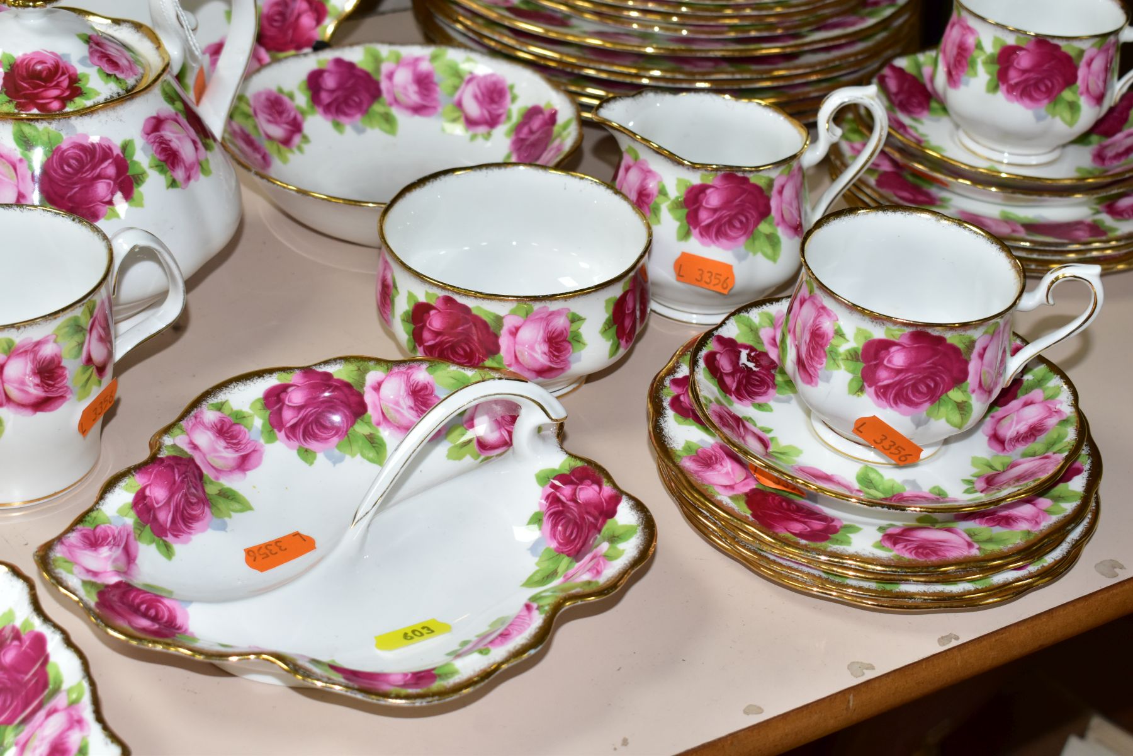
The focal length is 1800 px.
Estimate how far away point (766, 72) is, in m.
0.797
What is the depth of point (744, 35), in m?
0.787
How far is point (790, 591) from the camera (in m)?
0.630
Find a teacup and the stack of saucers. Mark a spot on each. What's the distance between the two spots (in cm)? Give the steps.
Teacup: pixel (912, 323), depth: about 59.9 cm
Stack of saucers: pixel (867, 500), depth: about 59.9 cm
Offset in the image plane: about 6.1 cm
Depth offset = 59.9 - 59.9 = 0.0 cm
Straight-line distance = sqrt(offset in the image plane^2 + depth offset^2) = sqrt(6.1^2 + 0.0^2) = 6.1 cm
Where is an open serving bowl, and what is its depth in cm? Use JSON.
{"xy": [372, 570], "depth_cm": 61.0}
